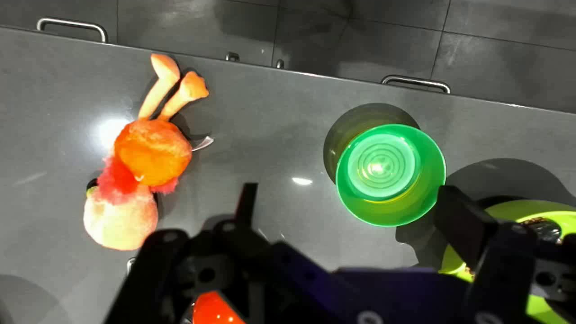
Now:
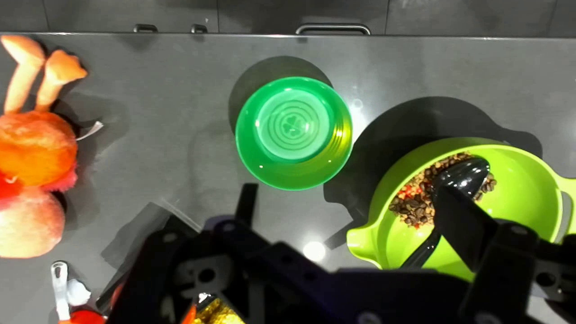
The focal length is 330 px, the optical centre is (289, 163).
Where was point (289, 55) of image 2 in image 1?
[388, 103]
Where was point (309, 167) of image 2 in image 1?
[390, 205]
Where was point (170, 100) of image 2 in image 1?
[274, 127]
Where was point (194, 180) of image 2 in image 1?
[278, 201]
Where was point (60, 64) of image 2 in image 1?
[193, 84]
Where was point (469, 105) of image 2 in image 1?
[545, 170]
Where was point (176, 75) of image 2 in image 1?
[285, 106]
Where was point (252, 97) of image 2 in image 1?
[358, 136]
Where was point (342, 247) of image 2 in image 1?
hidden
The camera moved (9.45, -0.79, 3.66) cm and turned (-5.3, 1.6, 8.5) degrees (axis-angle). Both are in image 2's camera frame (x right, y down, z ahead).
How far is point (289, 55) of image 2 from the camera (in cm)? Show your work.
Same point in image 1: (388, 103)
Lens distortion: small
Corrected for the turn = (388, 103) rotated by (5.3, -1.6, -8.5) degrees = (368, 58)
Shift in x = 368 - 289 = 79 px
Pixels from centre = 368 - 289 = 79 px
Depth = (focal length × move right - pixels from centre × move ahead) / shift = (330 × 9.45 - 79 × 3.66) / 79 = (3118.5 - 289.14) / 79 = 2829.36 / 79 = 35.8 cm
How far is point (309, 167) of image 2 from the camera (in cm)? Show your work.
Same point in image 1: (390, 205)
Lens distortion: small
Corrected for the turn = (390, 205) rotated by (5.3, -1.6, -8.5) degrees = (382, 160)
Shift in x = 382 - 309 = 73 px
Pixels from centre = 382 - 289 = 93 px
Depth = (focal length × move right - pixels from centre × move ahead) / shift = (330 × 9.45 - 93 × 3.66) / 73 = (3118.5 - 340.38) / 73 = 2778.12 / 73 = 38.1 cm
